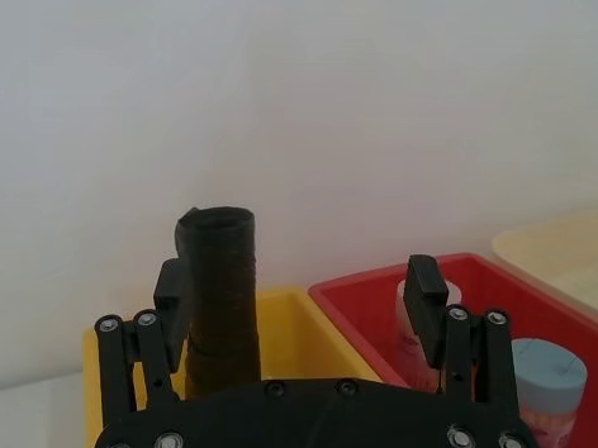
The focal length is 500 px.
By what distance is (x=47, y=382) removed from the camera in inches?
16.93

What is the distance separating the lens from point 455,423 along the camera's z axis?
0.110 metres

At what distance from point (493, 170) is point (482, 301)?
0.473ft

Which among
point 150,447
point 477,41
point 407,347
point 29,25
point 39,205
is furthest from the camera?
point 477,41

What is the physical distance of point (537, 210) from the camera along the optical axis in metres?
0.587

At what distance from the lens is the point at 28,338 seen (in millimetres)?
414

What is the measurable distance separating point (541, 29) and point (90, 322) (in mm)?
505

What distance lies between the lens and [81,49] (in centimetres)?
34.6

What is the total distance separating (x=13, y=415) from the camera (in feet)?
1.291

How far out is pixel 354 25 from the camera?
422mm

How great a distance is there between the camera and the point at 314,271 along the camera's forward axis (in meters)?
0.480

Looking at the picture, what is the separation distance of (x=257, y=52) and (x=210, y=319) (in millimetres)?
220

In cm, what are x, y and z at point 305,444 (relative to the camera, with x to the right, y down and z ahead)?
(0.1, 4.6, 10.3)

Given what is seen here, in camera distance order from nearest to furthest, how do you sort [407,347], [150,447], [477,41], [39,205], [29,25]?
1. [150,447]
2. [29,25]
3. [39,205]
4. [407,347]
5. [477,41]

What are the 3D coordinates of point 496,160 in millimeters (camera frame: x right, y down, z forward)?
(208, -68, 535)

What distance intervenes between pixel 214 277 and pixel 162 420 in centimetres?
18.9

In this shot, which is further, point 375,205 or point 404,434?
point 375,205

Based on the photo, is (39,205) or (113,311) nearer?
(39,205)

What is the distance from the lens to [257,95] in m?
0.409

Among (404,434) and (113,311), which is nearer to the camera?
(404,434)

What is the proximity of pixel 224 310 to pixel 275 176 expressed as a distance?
0.166m

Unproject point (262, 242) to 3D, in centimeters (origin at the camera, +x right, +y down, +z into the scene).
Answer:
(-3.3, 1.7, 44.8)

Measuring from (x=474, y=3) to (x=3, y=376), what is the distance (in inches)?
20.99
